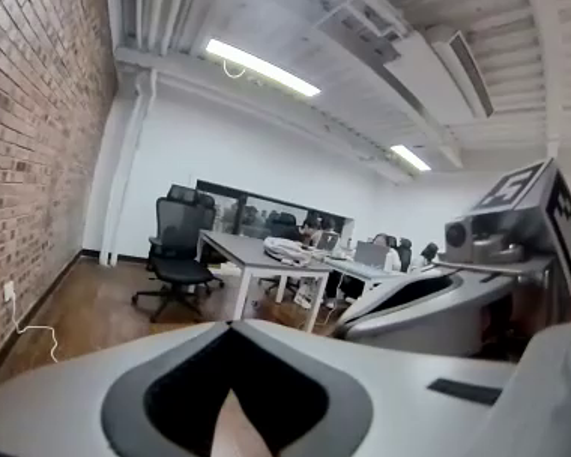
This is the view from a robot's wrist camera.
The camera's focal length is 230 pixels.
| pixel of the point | (232, 329) |
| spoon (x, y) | not visible |
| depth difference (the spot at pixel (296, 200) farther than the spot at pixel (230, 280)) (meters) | 0.95 |
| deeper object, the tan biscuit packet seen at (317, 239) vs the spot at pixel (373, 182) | can't see any tan biscuit packet |
